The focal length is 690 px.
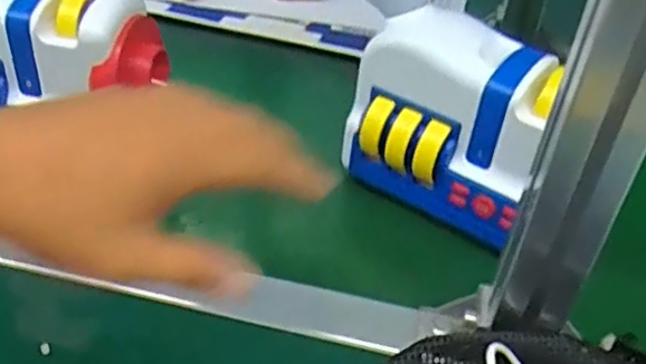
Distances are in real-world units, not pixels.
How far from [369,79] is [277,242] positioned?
23.3cm

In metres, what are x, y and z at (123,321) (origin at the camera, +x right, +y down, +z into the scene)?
(-0.130, 0.090, 0.446)

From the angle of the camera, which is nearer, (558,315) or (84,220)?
(84,220)

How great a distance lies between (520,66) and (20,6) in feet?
1.197

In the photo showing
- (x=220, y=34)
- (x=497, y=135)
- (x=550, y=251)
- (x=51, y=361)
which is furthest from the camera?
(x=220, y=34)

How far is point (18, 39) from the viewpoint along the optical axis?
51.0 cm

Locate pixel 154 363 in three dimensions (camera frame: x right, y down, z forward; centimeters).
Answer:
(-10.7, 11.5, 43.7)

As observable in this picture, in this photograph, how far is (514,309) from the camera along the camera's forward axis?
0.404 m

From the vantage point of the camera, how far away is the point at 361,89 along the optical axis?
534 mm

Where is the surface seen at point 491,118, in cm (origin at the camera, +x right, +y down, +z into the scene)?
(11.8, -4.4, 48.6)

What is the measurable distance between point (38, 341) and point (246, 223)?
11.24 inches

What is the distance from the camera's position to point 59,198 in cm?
27.2

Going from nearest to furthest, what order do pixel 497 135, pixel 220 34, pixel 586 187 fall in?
pixel 586 187 < pixel 497 135 < pixel 220 34

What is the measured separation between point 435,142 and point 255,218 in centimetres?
24.7

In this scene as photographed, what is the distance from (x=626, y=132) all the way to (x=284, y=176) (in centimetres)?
15.8

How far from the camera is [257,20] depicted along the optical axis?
784mm

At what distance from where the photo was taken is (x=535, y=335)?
1.339 feet

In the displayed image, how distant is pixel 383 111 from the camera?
0.526 m

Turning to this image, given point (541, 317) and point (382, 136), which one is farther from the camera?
point (382, 136)

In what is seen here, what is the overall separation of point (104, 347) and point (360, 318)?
6.86 inches

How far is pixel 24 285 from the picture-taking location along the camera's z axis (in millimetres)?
456

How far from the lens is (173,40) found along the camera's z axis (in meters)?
0.728

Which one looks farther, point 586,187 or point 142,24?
point 142,24
